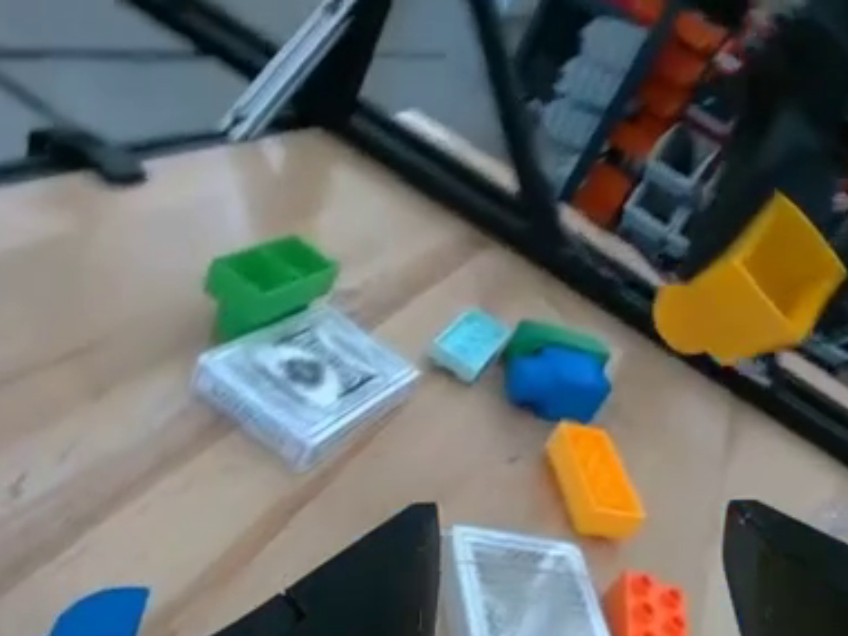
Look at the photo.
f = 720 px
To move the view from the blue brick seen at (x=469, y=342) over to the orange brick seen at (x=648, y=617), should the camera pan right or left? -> right
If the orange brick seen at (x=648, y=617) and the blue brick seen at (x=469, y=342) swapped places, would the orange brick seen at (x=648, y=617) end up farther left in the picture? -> yes
